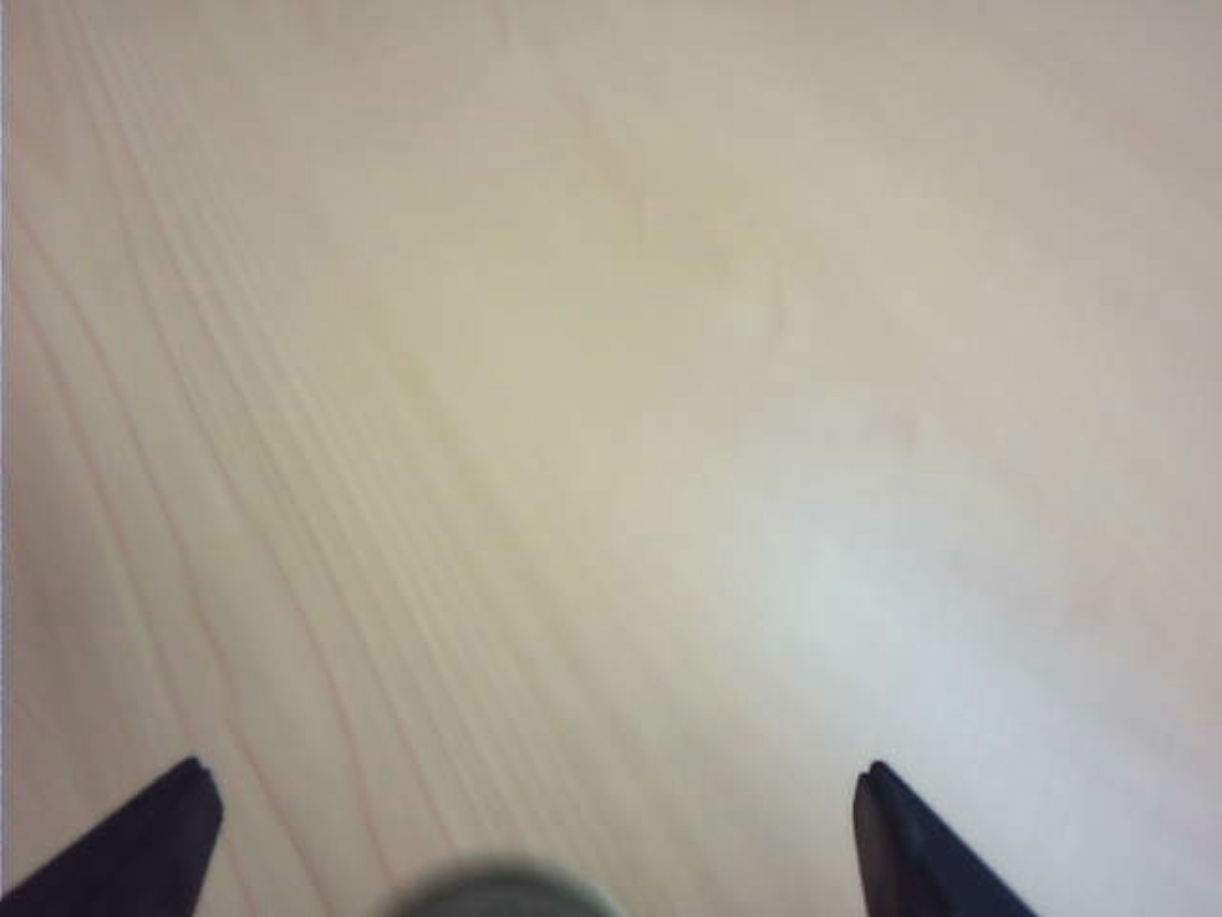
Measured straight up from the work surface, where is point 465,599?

0 millimeters

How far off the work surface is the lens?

237 millimeters

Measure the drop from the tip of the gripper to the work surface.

137 millimeters

